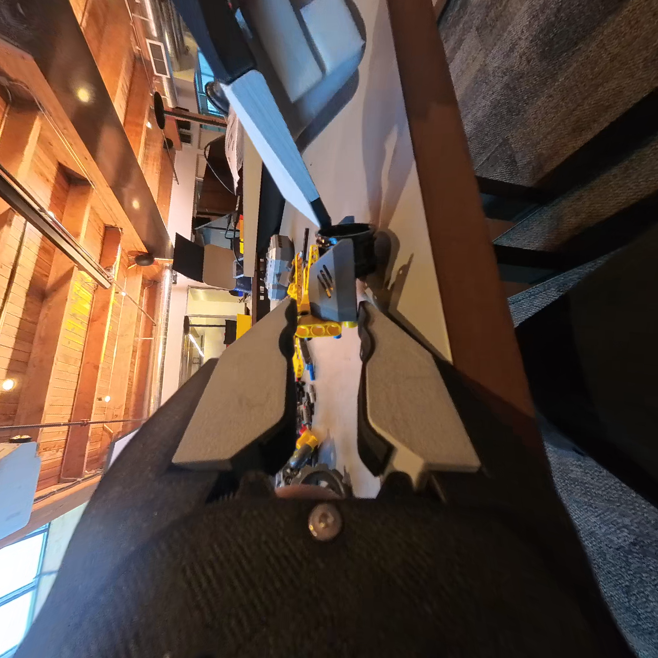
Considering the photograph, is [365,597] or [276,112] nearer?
[365,597]

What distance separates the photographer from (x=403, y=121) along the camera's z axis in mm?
126

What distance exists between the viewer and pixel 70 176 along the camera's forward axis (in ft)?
14.525

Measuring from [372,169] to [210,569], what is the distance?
177 mm

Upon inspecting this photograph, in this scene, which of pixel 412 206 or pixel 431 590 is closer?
pixel 431 590

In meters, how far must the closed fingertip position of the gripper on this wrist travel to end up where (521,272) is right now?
0.685

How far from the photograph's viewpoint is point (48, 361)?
12.193ft

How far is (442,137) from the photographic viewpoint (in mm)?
124

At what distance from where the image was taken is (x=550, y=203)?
0.710m

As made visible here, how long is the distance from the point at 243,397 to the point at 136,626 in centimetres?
4.6

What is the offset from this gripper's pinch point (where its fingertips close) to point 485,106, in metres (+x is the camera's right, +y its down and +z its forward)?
(0.521, -0.722, 0.764)

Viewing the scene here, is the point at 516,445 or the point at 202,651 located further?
the point at 516,445

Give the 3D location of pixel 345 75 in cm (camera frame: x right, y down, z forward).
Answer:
(0.7, -10.5, 11.4)

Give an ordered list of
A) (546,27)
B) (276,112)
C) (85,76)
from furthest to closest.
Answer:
(85,76)
(546,27)
(276,112)

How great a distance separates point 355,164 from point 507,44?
3.730 feet

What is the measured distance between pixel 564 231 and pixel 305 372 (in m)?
0.761

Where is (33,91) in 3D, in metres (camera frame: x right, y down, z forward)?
(-3.436, -2.763, 3.209)

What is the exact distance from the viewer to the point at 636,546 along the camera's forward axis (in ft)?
1.704

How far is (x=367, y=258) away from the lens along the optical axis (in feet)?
0.416

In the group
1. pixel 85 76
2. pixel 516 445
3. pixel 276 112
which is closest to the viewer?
pixel 516 445

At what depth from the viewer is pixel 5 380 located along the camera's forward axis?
3.286 meters

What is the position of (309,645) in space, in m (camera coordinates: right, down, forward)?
(-0.003, 0.043, 0.038)

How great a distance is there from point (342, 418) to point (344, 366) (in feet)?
0.119

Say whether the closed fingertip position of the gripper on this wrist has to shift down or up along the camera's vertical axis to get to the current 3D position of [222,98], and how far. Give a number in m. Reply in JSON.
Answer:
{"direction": "up", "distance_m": 0.524}

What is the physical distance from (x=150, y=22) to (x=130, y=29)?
1.279ft

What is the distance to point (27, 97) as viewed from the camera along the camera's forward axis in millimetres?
3312

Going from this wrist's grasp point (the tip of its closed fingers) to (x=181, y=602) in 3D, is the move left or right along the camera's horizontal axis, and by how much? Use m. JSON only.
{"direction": "left", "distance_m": 0.022}
